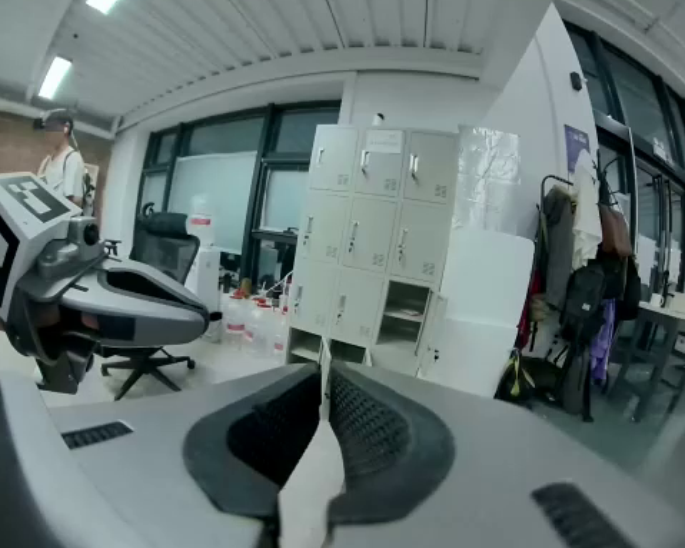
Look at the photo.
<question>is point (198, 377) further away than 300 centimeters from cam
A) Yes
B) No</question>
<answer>B) No</answer>
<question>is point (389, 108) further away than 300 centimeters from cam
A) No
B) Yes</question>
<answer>A) No</answer>
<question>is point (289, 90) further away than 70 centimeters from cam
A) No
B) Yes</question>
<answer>B) Yes</answer>
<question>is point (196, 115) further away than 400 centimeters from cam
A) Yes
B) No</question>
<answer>B) No</answer>
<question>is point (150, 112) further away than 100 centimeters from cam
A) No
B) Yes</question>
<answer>B) Yes</answer>
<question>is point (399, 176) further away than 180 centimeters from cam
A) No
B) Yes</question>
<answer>A) No</answer>
